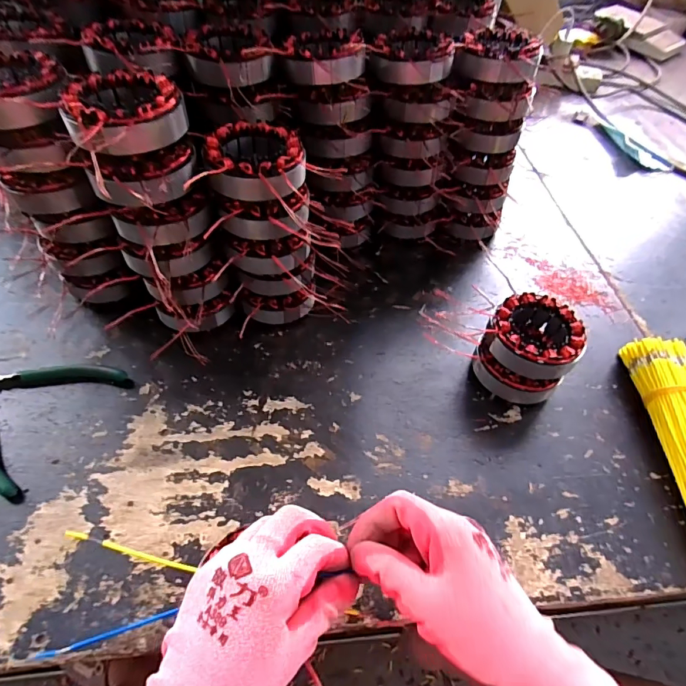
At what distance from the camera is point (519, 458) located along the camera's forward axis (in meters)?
0.401

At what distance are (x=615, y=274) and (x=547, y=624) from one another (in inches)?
19.07

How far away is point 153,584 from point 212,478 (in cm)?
8.6

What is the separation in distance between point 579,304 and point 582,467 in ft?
0.724

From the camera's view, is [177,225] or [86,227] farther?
[86,227]

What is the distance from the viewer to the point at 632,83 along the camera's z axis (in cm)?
95.8

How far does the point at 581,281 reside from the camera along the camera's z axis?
0.553 metres

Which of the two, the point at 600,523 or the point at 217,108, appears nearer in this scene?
the point at 600,523

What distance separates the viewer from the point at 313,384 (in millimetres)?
440

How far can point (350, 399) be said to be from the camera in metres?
0.431

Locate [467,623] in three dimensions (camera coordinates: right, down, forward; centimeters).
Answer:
(6.7, 15.0, 22.8)

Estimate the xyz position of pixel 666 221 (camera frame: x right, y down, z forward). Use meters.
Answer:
(0.499, -0.188, 0.657)

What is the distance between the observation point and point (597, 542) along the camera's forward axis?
0.356 m

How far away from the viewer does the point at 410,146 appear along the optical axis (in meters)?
0.489

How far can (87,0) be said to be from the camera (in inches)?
18.32

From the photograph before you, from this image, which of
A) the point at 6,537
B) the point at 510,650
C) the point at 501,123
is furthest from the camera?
the point at 501,123

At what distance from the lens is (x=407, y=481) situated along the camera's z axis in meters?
0.380

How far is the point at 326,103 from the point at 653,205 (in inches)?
22.49

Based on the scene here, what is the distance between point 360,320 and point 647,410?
31.0 centimetres

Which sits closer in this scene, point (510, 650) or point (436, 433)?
point (510, 650)

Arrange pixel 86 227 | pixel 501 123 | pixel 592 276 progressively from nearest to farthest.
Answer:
1. pixel 86 227
2. pixel 501 123
3. pixel 592 276

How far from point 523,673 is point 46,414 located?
0.419 meters

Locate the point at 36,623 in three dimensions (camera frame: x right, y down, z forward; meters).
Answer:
(-0.212, 0.193, 0.294)
